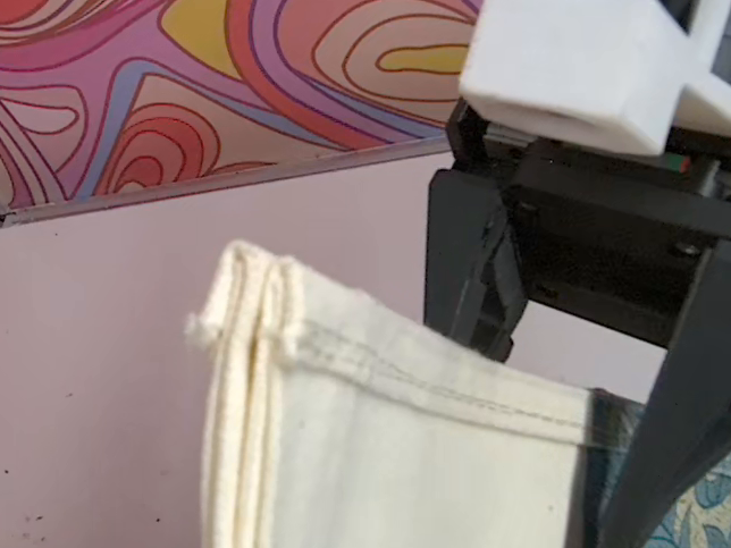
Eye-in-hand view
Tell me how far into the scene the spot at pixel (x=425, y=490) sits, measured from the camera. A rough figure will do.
Approximately 13 centimeters.
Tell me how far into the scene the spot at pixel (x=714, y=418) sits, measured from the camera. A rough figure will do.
Approximately 18 centimeters.
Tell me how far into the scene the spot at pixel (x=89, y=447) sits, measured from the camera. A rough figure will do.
Approximately 57 centimeters.
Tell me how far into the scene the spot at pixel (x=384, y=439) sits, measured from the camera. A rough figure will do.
Approximately 12 centimeters.
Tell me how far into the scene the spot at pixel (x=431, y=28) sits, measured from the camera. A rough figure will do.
Approximately 68 centimeters.
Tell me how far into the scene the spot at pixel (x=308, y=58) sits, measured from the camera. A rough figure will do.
Approximately 70 centimeters.
